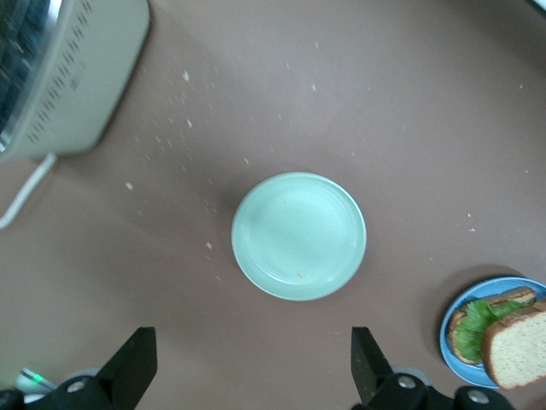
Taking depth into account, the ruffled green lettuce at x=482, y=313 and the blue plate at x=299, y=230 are 31 centimeters apart.
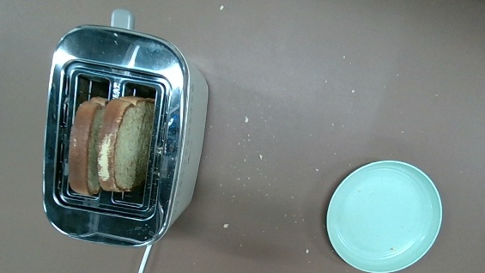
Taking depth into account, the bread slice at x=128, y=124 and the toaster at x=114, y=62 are 7 centimeters apart.
